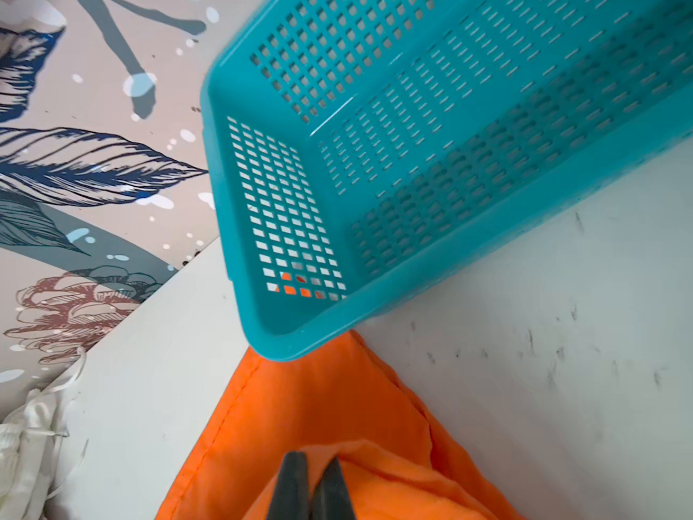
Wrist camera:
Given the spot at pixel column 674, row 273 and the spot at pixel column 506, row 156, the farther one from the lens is the spot at pixel column 506, row 156.
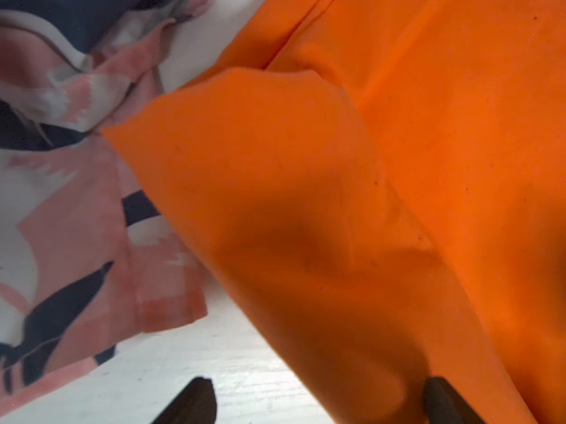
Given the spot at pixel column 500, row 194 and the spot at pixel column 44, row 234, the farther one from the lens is the spot at pixel column 500, row 194.
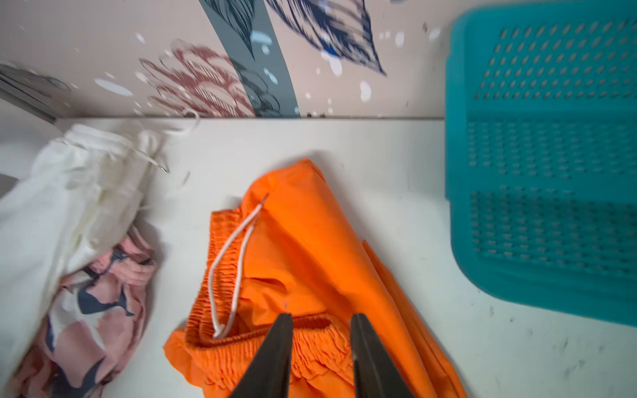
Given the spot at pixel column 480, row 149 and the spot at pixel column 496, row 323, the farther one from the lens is the spot at pixel column 480, row 149.
